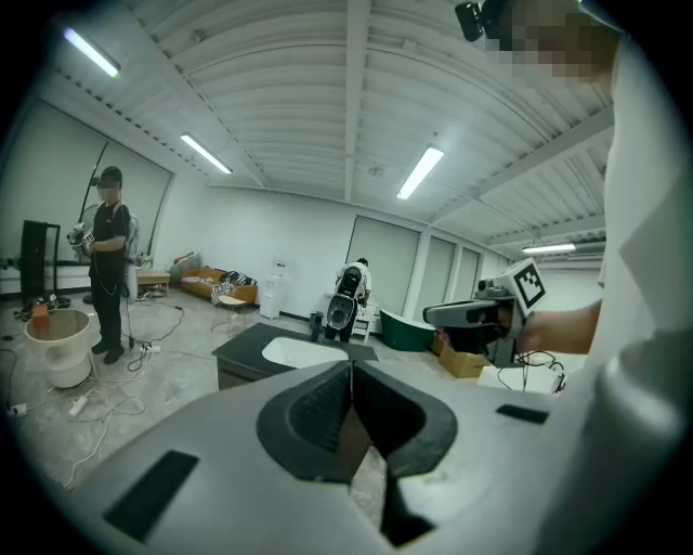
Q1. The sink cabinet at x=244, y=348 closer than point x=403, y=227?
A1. Yep

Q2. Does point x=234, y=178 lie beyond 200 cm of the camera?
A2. Yep

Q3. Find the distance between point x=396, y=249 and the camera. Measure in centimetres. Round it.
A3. 368 cm

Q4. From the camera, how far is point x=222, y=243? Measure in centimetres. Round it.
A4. 327 cm

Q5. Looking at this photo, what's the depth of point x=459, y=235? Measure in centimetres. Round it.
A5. 352 cm

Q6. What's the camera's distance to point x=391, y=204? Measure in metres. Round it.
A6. 3.39 m

